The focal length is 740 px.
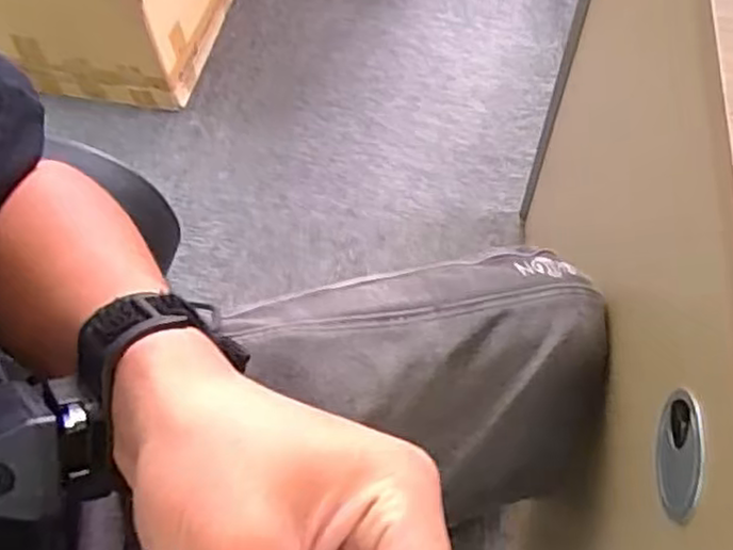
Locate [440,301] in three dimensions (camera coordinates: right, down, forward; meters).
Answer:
(0.054, 0.018, 0.513)

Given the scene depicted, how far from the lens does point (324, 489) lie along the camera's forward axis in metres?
0.209

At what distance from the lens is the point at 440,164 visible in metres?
1.238

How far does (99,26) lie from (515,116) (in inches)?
26.47

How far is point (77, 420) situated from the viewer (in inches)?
10.54

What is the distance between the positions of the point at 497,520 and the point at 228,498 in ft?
2.649

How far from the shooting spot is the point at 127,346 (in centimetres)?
26.6

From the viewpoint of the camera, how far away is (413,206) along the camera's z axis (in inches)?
46.80

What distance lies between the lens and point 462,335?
0.501 m

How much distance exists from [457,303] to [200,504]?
33.1cm

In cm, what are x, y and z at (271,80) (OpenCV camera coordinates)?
(-16.2, -34.5, 132.1)

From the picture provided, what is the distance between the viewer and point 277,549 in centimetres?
19.5

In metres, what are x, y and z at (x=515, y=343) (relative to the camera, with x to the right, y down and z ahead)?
(0.104, 0.047, 0.503)

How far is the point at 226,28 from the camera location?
1385 mm

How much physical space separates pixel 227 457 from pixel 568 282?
0.374m

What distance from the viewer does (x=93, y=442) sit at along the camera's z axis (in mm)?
268

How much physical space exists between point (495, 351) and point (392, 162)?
2.545ft

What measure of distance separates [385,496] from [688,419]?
225mm
